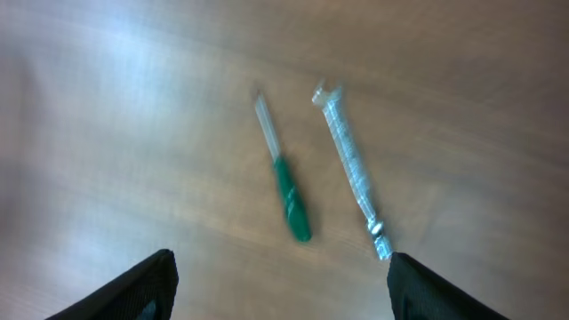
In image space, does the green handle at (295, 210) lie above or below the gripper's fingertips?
above
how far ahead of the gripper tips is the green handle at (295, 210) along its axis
132 millimetres
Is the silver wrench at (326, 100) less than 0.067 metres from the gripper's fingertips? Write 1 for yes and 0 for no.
0
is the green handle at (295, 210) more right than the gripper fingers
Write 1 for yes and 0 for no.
1
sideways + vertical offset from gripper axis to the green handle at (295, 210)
11 millimetres right and 69 millimetres down
